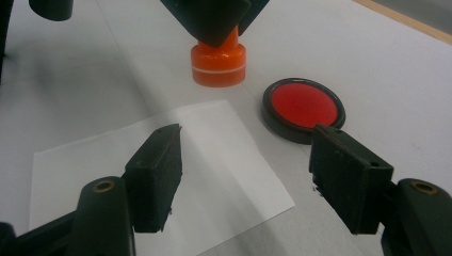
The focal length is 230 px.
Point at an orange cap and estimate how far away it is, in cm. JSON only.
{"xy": [219, 62], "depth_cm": 9.6}
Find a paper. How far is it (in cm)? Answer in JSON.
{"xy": [231, 194], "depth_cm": 15.0}
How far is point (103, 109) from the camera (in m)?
0.192
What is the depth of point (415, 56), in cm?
28.1
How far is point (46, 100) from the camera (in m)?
0.194
